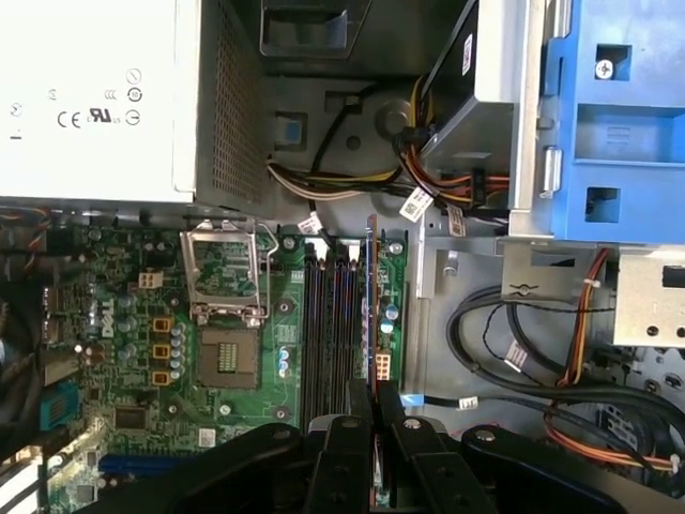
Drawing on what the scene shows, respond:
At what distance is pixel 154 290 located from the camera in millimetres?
288

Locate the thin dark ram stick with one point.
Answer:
[370, 311]

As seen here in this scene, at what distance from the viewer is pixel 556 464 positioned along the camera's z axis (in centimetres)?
9.3

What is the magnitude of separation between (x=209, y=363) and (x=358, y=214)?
14.5 centimetres

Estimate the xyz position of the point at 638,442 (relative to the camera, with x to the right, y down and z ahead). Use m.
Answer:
(0.181, 0.111, 0.256)

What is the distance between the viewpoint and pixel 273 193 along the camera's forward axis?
29.1 centimetres

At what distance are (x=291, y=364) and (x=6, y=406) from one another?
15.9 centimetres

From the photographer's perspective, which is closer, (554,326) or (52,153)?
(52,153)

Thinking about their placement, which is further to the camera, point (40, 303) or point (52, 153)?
point (40, 303)

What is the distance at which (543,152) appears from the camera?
0.14 m

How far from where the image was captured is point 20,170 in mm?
142

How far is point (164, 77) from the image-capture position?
14.0 centimetres

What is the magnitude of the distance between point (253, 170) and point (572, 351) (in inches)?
8.14

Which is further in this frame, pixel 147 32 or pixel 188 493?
pixel 147 32

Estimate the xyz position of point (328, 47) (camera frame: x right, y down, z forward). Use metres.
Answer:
(-0.005, -0.073, 0.143)

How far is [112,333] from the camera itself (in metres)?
0.29

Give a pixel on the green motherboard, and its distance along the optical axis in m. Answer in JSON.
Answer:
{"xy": [130, 363], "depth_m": 0.292}

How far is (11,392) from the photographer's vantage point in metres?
0.22

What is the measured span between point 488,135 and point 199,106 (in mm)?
119
